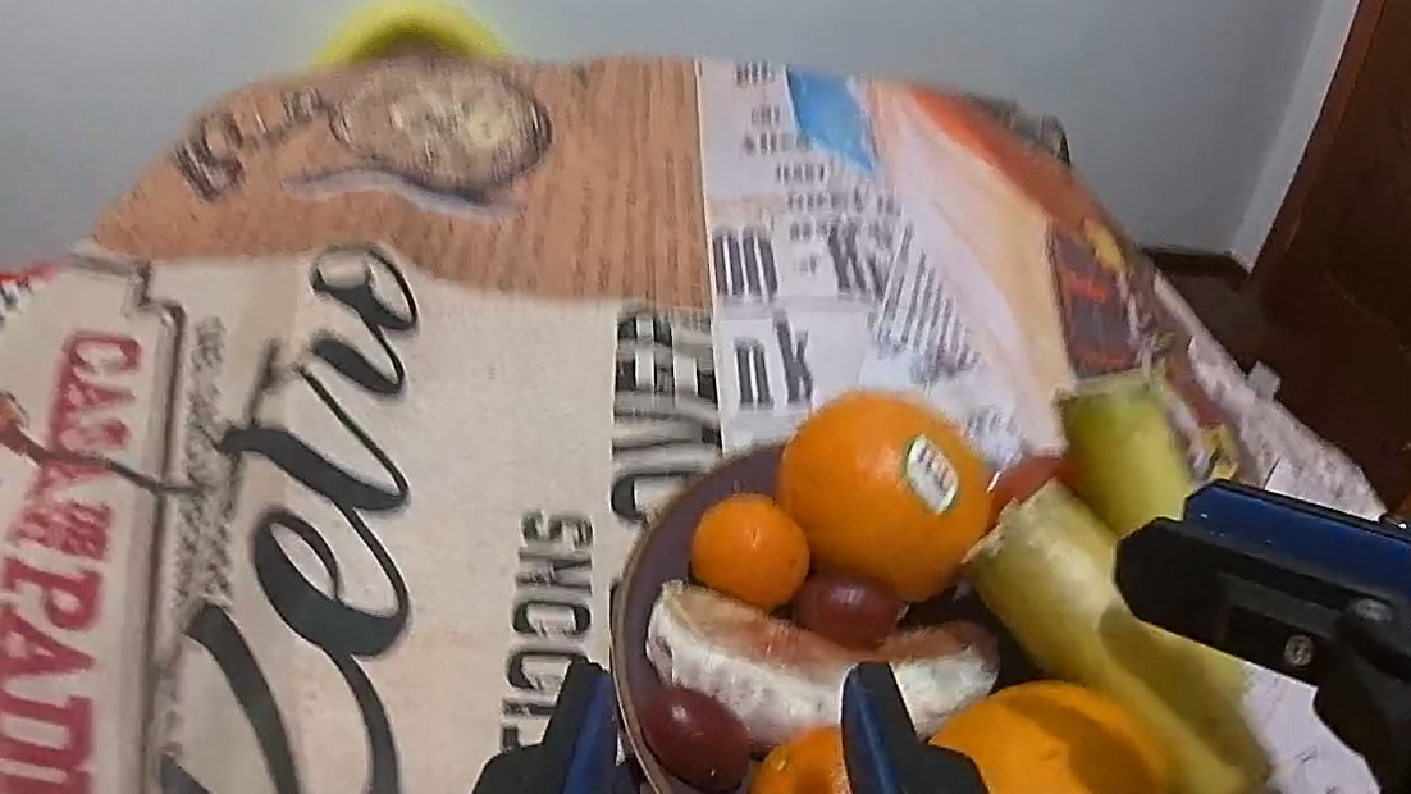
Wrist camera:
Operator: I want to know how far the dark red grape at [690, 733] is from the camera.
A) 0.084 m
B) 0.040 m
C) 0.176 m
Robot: C) 0.176 m
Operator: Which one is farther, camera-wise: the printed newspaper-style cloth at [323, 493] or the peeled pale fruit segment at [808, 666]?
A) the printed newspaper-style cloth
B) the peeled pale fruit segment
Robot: A) the printed newspaper-style cloth
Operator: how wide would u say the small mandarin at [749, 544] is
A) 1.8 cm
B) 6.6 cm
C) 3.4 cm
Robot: C) 3.4 cm
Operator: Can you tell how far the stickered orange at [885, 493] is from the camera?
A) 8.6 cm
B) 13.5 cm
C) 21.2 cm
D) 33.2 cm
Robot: C) 21.2 cm
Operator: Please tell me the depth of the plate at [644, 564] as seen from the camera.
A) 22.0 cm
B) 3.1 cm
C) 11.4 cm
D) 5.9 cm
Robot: A) 22.0 cm
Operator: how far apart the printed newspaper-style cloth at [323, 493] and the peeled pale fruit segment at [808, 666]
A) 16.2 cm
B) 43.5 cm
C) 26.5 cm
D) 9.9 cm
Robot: A) 16.2 cm
